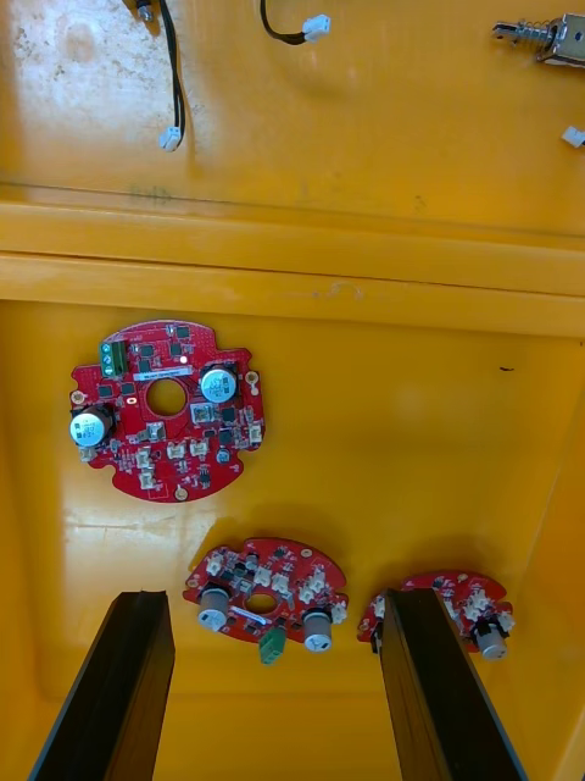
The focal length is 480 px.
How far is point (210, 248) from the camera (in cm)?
15.5
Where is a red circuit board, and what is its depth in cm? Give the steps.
Pixel: (176, 457)
Edges: (157, 321), (177, 501)
Apparent span = sqrt((177 - 157)^2 + (501 - 321)^2) = 181 px
True span: about 9.1 cm
Distance = focal length * true span / apparent span = 480 * 9.1 / 181 = 24.1 cm
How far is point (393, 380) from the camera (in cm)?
24.6
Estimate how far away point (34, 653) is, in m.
0.292
